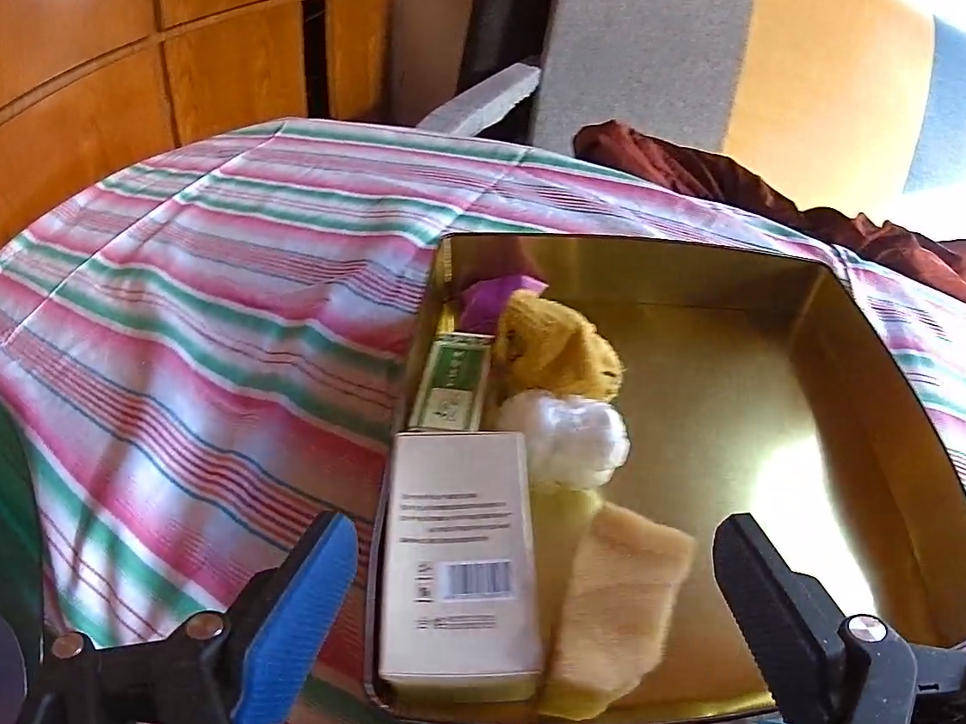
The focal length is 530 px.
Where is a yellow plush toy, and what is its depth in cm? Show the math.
Pixel: (548, 346)
Opposite edges: (495, 341), (612, 349)
Apparent size = √((612 - 495)² + (349 - 341)²) = 117 px
Real size ≈ 6.1 cm
Distance from the camera = focal length · real size / apparent size = 530 · 6.1 / 117 = 27.6 cm
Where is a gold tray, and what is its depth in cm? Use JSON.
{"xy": [763, 396], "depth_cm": 31.4}
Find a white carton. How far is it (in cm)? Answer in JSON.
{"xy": [458, 622], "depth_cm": 15.4}
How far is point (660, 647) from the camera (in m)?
0.150
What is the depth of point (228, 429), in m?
0.261
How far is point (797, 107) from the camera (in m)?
0.817
